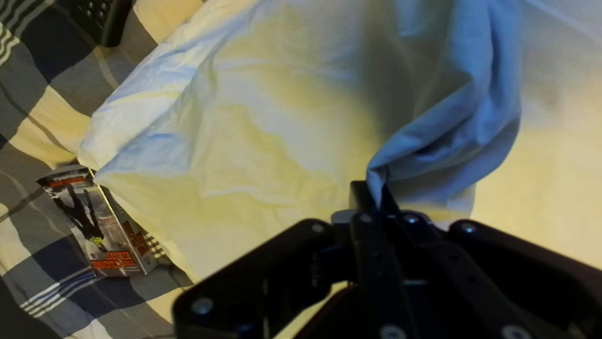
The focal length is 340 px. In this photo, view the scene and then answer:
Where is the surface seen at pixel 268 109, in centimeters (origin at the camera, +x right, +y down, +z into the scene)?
(-2.5, -4.4, 24.7)

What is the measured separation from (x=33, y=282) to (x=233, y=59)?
590 millimetres

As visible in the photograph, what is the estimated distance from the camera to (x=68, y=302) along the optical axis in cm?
57.6

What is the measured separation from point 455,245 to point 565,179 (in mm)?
148

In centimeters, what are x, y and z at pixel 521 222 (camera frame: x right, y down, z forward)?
(13.8, 3.3, 21.9)

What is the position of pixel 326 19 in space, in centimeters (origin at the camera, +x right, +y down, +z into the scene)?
(1.4, -9.2, 21.1)

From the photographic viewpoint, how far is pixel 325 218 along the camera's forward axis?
0.879ft

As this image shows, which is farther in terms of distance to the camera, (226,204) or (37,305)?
(37,305)

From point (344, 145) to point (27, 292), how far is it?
646 millimetres

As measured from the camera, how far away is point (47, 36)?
1.271ft

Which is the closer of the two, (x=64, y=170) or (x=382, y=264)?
(x=382, y=264)

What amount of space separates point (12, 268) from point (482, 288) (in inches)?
29.18

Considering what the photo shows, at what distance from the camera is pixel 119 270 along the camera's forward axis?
0.507m

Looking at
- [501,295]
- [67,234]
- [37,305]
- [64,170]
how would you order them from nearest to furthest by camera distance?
[501,295] < [64,170] < [67,234] < [37,305]

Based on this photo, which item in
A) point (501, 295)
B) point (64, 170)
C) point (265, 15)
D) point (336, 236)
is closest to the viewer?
point (501, 295)

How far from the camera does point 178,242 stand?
0.353 metres

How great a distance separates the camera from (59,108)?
421mm

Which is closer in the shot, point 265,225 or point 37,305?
point 265,225

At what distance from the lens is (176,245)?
1.177ft

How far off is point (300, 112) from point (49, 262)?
21.83 inches

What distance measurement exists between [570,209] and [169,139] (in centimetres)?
29.3

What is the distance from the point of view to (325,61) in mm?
222

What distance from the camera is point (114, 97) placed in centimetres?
35.4
